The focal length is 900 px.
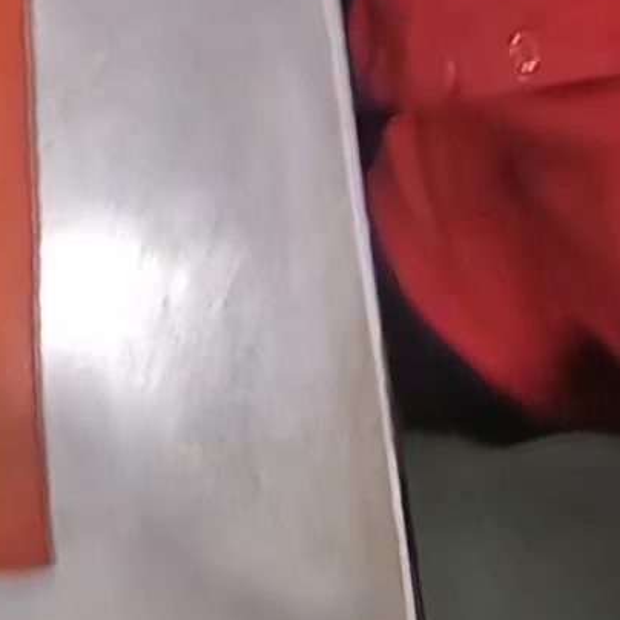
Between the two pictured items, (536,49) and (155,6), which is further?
(155,6)

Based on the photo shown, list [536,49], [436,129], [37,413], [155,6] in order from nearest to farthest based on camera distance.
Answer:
[536,49] → [37,413] → [155,6] → [436,129]

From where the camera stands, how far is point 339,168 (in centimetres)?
34.9

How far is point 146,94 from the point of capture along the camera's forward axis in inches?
13.54

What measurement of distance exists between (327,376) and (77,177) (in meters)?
0.121

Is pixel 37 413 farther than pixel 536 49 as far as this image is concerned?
Yes

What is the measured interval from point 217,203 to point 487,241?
0.129 metres

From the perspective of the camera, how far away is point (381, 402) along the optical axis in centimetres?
34.3

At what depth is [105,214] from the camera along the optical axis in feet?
1.098

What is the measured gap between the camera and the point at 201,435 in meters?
0.331

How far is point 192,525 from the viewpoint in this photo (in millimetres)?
321

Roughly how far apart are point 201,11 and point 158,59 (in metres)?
0.028

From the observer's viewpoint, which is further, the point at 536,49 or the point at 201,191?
the point at 201,191

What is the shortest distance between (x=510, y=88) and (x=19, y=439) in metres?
0.205

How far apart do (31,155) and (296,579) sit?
183 millimetres

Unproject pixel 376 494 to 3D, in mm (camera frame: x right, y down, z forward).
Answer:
(22, 65, 336)

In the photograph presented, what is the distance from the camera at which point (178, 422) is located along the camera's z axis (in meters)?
0.331

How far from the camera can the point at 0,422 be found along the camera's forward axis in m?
0.316

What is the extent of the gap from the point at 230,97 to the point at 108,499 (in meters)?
0.159

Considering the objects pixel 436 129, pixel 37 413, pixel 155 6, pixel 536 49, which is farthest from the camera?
pixel 436 129

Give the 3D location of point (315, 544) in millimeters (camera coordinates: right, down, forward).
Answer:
(0, 81, 327)

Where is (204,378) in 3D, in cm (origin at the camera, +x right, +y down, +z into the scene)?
(-4.0, 2.5, 33.6)

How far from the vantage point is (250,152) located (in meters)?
0.345
